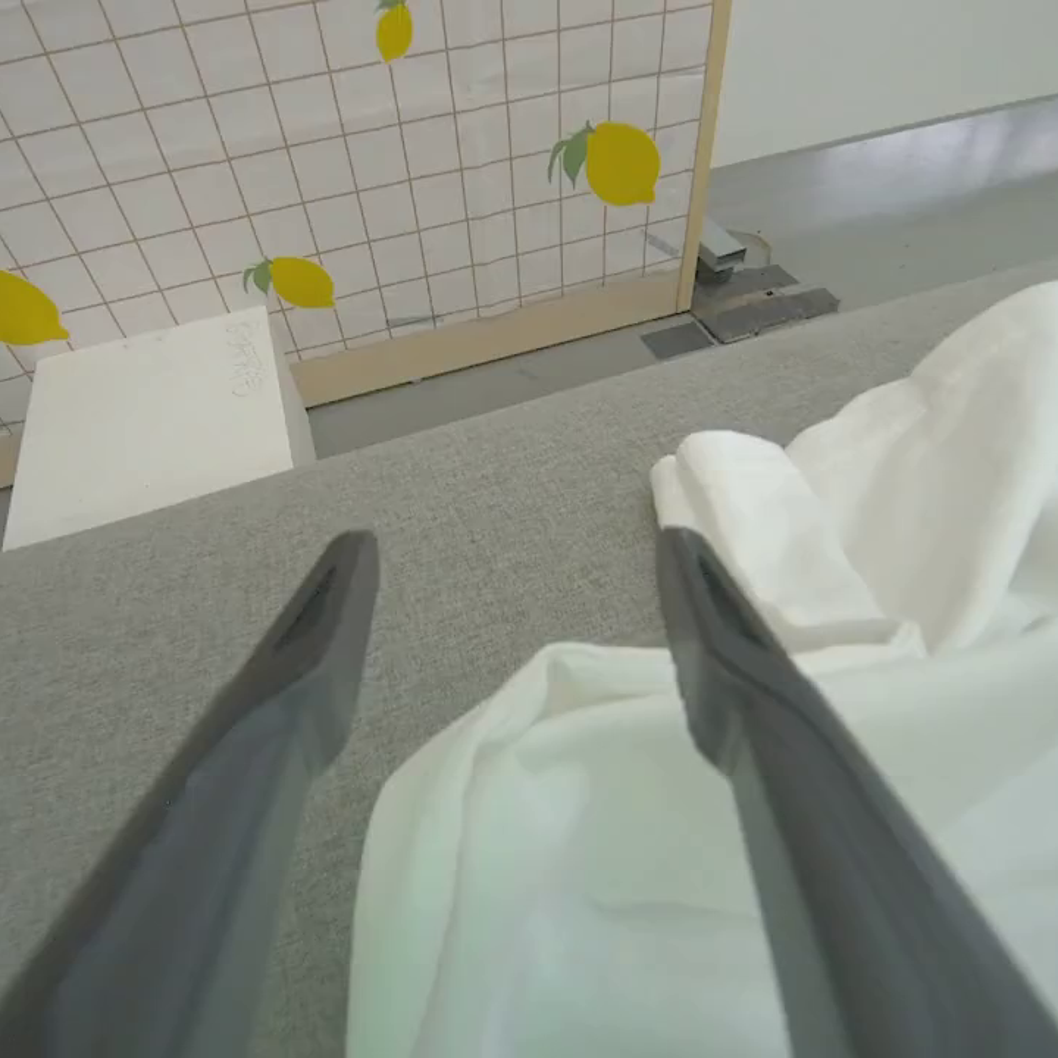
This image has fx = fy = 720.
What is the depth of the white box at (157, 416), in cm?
59.9
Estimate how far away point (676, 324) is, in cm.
87.3
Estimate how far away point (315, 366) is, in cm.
77.5
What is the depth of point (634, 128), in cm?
68.9
